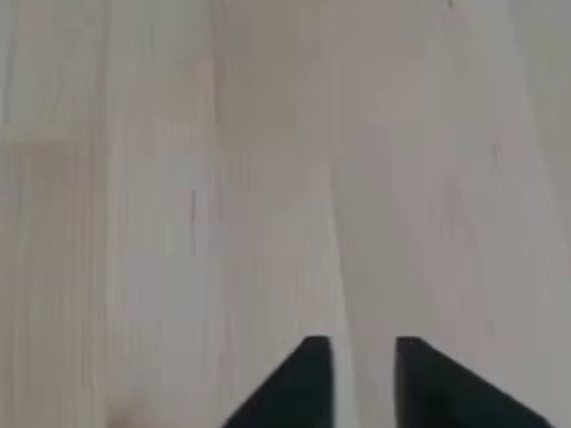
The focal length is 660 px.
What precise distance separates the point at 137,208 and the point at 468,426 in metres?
0.222

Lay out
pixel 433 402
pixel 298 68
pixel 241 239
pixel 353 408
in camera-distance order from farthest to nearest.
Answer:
pixel 298 68, pixel 241 239, pixel 353 408, pixel 433 402

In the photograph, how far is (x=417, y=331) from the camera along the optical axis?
0.250 meters

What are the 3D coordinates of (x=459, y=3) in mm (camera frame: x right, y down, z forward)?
(84, -100, 318)

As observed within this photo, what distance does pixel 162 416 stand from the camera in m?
0.238

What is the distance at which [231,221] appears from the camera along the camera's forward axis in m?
0.271

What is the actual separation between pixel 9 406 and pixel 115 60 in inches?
6.31

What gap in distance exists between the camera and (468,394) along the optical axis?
0.080 metres

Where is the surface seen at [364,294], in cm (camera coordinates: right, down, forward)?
(3.1, 3.2, 25.6)

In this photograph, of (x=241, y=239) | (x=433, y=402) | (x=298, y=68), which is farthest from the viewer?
(x=298, y=68)

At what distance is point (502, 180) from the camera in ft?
0.908

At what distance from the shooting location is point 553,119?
0.948 feet

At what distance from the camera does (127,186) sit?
0.916 ft

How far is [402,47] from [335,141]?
6.0 cm

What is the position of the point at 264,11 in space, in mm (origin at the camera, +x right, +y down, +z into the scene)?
(-10, -96, 318)

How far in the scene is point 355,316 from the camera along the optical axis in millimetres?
253

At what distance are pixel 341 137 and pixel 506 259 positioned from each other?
0.087m

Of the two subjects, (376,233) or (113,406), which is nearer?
(113,406)

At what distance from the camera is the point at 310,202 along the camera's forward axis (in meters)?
0.274

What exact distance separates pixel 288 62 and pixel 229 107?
36 mm

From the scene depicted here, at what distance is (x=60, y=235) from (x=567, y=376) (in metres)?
0.209

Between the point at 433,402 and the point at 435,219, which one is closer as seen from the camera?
the point at 433,402

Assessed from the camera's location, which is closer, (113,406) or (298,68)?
(113,406)
